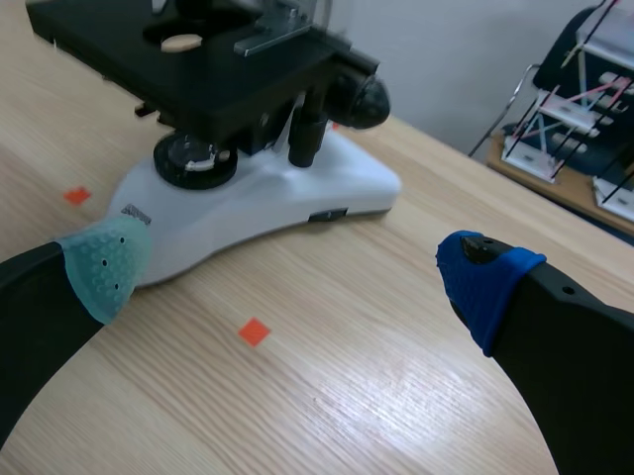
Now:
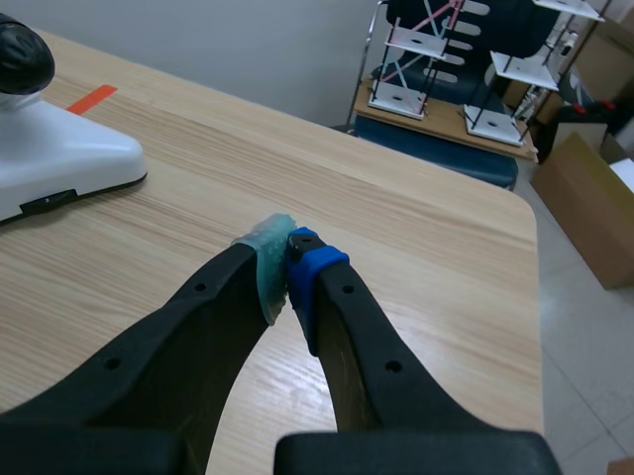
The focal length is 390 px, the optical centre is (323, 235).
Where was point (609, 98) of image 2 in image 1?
out of view
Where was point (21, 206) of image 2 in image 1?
[310, 216]
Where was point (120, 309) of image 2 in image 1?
[388, 322]
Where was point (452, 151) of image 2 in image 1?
hidden
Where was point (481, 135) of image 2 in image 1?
[610, 210]
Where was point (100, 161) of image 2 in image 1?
[373, 190]
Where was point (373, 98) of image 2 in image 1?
[507, 155]
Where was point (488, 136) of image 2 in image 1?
[616, 212]
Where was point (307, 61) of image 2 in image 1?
[438, 104]
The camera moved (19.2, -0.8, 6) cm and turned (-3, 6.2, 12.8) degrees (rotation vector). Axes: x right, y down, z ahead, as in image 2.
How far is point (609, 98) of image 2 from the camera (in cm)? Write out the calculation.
In image 1: out of view, so can't triangulate
Depth ≈ 165.4 cm
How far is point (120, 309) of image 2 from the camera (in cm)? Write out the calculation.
In image 1: (388, 322)
Lens distortion: small
Corrected for the turn = (388, 322) rotated by (3, -6.2, -12.8) degrees = (360, 288)
Parallax in x = 360 - 120 = 240 px
Pixels from centre = 360 - 323 = 37 px
Depth = (focal length × move right - pixels from centre × move ahead) / parallax = (390 × 19.2 - 37 × 6) / 240 = (7488 - 222) / 240 = 7266 / 240 = 30.3 cm
